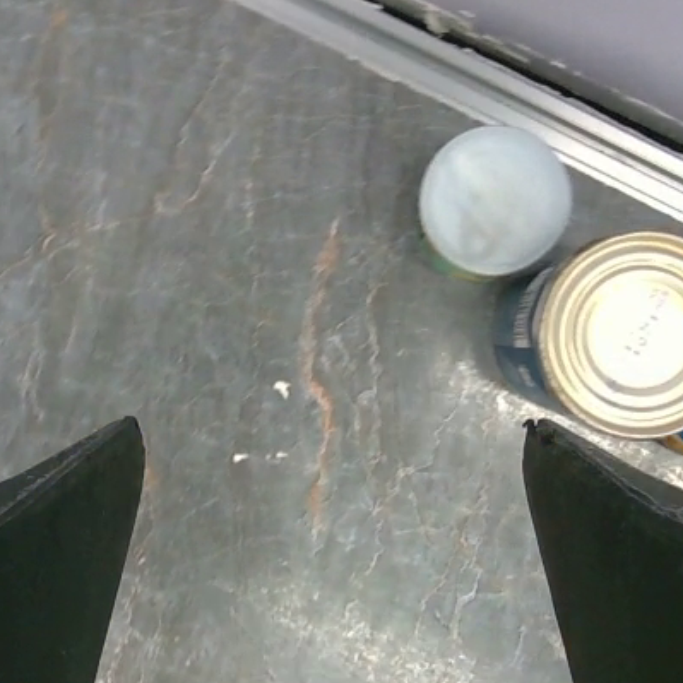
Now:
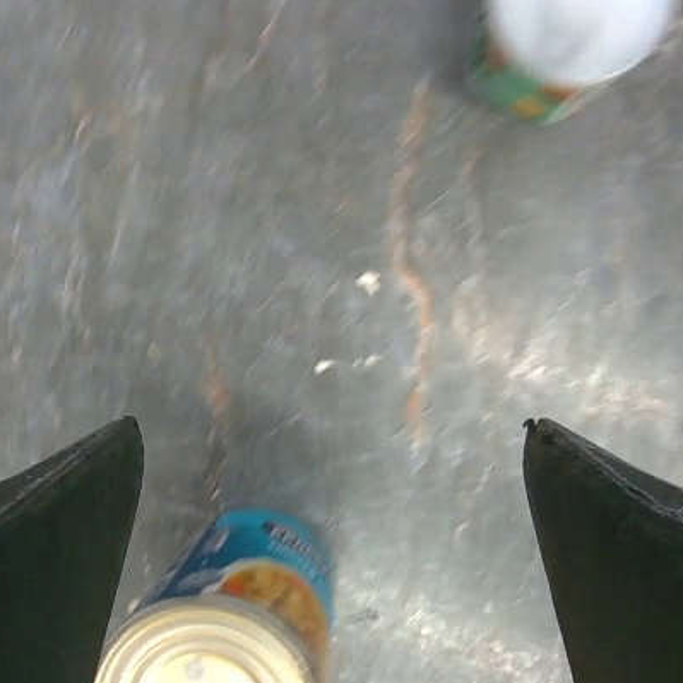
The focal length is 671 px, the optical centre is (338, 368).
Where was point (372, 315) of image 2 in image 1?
[283, 417]
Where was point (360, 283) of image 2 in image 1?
[275, 388]
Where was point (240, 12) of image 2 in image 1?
[186, 155]
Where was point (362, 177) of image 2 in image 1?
[280, 299]
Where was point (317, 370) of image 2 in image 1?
[234, 460]
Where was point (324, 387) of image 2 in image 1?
[239, 476]
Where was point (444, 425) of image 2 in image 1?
[339, 515]
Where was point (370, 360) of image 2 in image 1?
[279, 455]
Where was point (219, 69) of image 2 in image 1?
[166, 201]
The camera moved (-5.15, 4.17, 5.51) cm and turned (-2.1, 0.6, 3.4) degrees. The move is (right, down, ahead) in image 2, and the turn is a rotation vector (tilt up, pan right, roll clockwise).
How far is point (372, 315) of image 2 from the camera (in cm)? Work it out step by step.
Same point in image 1: (283, 417)
Lens distortion: small
With the camera's turn undone = (283, 417) rotated by (2.1, -0.6, -3.4) degrees = (278, 396)
Shift in x = 278 - 372 = -94 px
Pixels from centre = 278 - 338 = -60 px
Depth = (focal length * move right - pixels from centre * move ahead) / shift = (671 * (-5.15) - (-60) * 5.51) / (-94) = (-3455.65 - (-330.6)) / (-94) = -3125.05 / (-94) = 33.2 cm
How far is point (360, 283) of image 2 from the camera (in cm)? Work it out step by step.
Same point in image 1: (275, 388)
Lens distortion: small
With the camera's turn undone = (275, 388) rotated by (2.1, -0.6, -3.4) degrees = (269, 367)
Shift in x = 269 - 360 = -91 px
Pixels from centre = 269 - 338 = -69 px
Depth = (focal length * move right - pixels from centre * move ahead) / shift = (671 * (-5.15) - (-69) * 5.51) / (-91) = (-3455.65 - (-380.19)) / (-91) = -3075.46 / (-91) = 33.8 cm
